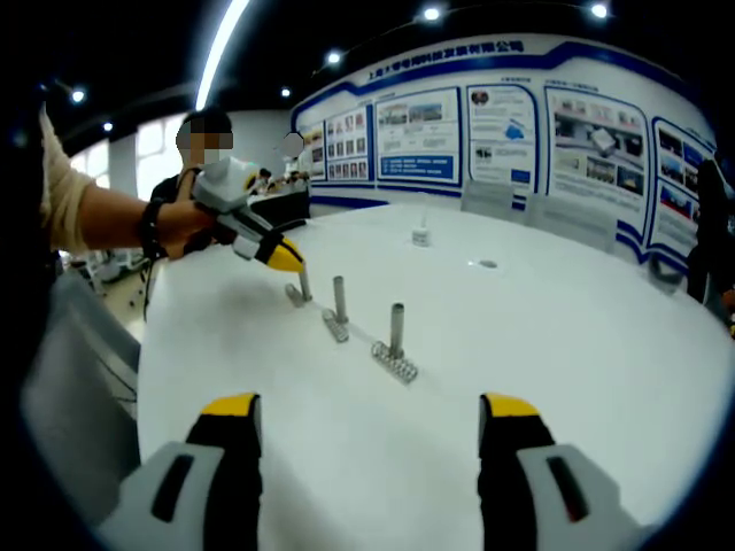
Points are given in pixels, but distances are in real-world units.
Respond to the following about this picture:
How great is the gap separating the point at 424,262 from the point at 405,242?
0.425 ft

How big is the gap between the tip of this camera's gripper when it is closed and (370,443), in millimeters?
58

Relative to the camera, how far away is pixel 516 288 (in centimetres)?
35.0

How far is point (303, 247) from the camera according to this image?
0.567m

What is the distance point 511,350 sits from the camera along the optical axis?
0.736 feet

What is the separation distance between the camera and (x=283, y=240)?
31.4 centimetres

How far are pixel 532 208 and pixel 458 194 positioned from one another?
1464 mm

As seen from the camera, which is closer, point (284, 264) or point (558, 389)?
point (558, 389)

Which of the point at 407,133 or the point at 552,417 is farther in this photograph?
the point at 407,133

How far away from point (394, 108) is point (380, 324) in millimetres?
2866

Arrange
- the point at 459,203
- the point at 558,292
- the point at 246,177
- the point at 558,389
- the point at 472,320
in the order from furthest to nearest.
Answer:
the point at 459,203 → the point at 558,292 → the point at 472,320 → the point at 246,177 → the point at 558,389

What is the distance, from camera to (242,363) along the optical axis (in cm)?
21.8

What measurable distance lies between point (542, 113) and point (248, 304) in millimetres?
2282

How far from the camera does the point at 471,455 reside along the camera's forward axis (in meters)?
0.129

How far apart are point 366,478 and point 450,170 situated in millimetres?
2474

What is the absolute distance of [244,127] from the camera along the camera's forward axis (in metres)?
3.476

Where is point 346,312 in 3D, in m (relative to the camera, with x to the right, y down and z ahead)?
(-0.029, 0.035, 0.286)

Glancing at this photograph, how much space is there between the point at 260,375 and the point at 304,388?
5.0 centimetres

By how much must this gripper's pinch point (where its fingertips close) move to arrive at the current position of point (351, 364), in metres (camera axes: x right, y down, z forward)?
(-0.022, 0.016, 0.098)

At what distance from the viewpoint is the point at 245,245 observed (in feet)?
0.828

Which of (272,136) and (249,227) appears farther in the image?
(272,136)

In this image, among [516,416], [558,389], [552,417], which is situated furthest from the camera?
[558,389]

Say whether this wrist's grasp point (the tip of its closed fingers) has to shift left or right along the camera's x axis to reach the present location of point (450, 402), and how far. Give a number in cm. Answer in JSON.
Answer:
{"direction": "right", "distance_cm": 6.3}

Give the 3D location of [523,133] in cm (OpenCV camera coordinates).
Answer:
(126.4, -124.8, 141.9)

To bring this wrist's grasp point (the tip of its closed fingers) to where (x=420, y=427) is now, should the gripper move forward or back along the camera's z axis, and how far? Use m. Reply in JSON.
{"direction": "forward", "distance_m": 0.032}

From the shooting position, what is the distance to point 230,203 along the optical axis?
0.239 metres

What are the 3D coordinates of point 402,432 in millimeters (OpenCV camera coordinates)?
(24, 111, 155)
